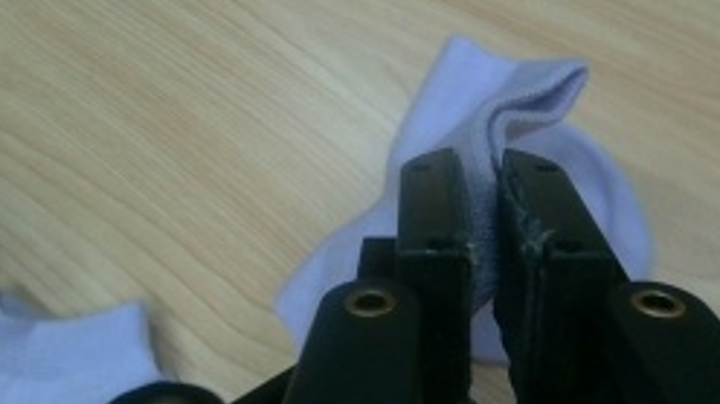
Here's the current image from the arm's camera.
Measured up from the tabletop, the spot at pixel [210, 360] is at 0 mm.
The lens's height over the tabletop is 196 mm.
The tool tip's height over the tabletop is 92 mm.
